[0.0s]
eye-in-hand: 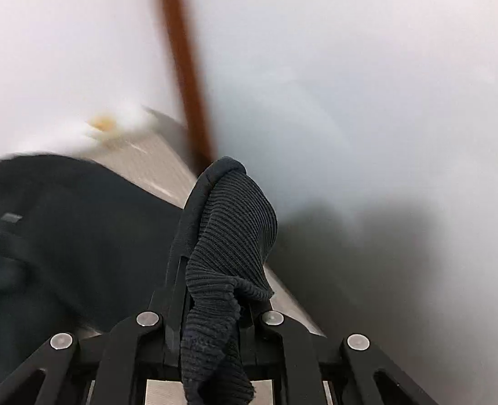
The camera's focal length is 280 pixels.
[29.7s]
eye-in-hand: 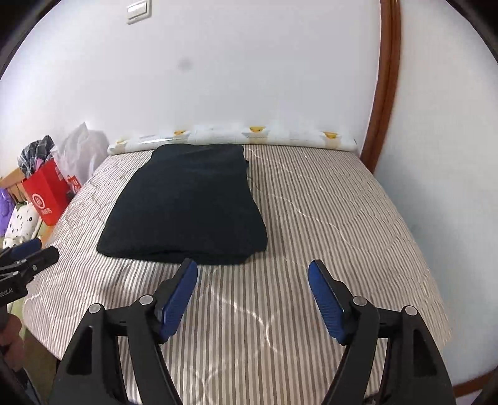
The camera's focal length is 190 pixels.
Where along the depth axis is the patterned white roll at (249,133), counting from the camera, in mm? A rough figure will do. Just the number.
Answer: 540
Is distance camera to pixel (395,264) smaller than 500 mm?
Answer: Yes.
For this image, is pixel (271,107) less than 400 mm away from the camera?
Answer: No.
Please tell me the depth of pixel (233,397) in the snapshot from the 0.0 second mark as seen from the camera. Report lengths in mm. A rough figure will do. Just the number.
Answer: 66
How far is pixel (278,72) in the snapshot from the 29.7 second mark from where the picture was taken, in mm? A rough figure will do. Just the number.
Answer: 447
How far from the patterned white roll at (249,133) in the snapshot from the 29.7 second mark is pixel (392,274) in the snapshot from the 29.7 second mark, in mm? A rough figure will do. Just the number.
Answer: 512
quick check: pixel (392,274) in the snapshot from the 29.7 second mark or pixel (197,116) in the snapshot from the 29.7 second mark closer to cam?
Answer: pixel (392,274) in the snapshot from the 29.7 second mark
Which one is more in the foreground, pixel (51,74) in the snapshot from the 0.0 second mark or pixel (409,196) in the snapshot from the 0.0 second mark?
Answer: pixel (409,196) in the snapshot from the 0.0 second mark
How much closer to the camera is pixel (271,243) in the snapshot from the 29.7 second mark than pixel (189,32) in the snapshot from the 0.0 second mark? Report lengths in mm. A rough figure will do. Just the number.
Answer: 176
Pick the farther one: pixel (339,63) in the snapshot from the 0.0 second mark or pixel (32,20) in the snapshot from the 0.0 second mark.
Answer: pixel (32,20) in the snapshot from the 0.0 second mark
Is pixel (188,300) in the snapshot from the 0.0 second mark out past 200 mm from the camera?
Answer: No.
